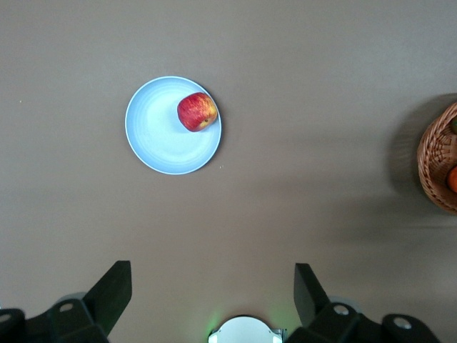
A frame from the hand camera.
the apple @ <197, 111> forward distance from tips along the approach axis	0.354 metres.
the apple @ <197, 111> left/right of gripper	Left.
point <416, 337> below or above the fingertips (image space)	Below.
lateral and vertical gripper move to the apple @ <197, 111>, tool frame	0.051 metres left, 0.147 metres up.
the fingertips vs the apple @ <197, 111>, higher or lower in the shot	Lower.
